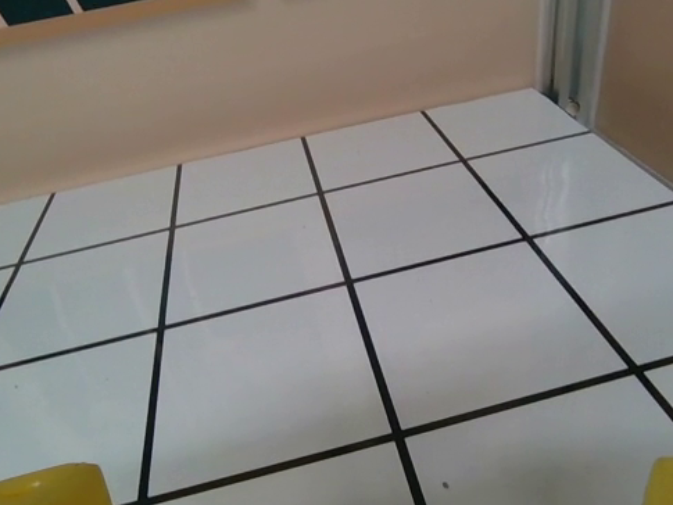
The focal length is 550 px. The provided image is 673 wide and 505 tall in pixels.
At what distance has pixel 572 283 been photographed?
0.259 meters

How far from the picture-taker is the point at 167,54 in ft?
1.430

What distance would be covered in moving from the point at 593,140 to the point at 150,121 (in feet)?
1.107

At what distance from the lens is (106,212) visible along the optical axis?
1.309 ft

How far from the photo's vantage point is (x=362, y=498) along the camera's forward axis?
18.8 cm

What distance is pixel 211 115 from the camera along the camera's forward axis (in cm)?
46.3

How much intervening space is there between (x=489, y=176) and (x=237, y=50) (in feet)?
0.738

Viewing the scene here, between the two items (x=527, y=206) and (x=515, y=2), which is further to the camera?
(x=515, y=2)

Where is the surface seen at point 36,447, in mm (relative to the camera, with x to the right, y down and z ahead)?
(-128, 83, 234)

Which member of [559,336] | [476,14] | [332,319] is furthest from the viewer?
[476,14]

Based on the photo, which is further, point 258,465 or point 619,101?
point 619,101

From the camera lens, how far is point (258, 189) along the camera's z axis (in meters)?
0.390

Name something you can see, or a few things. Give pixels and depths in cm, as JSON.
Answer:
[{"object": "plain beige back wall", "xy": [199, 76], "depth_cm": 44.8}, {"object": "silvery metal corner post", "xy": [573, 20], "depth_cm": 45.1}]

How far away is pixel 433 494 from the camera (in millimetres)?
185

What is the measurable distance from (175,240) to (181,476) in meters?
0.176

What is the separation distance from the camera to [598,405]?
201 millimetres

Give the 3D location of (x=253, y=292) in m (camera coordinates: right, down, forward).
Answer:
(-0.044, 0.021, 0.297)

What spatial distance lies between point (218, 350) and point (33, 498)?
0.188 meters
